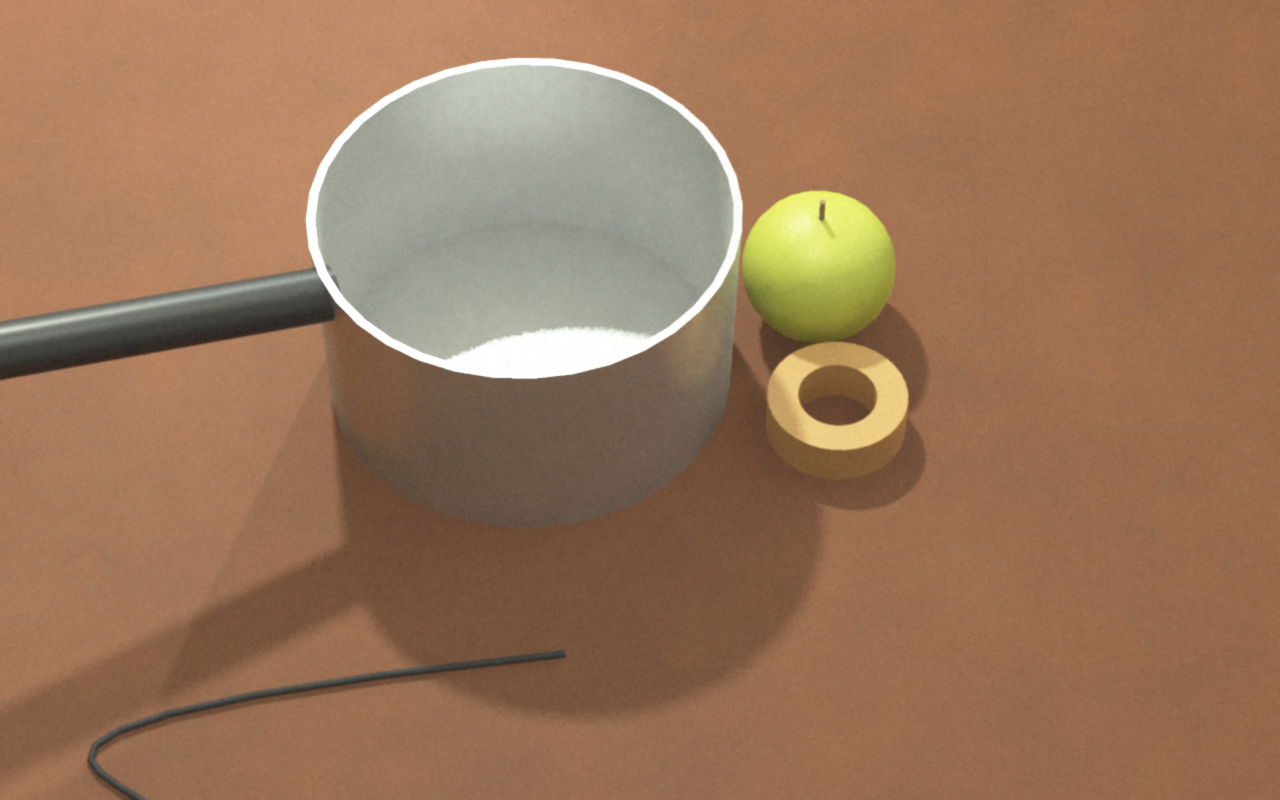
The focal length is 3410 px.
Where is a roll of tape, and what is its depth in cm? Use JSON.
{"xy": [832, 442], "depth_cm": 135.3}
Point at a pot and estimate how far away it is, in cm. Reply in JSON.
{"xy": [495, 276], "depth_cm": 143.0}
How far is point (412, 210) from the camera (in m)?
1.420
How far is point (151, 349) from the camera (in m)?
1.284
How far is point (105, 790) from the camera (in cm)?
127.0
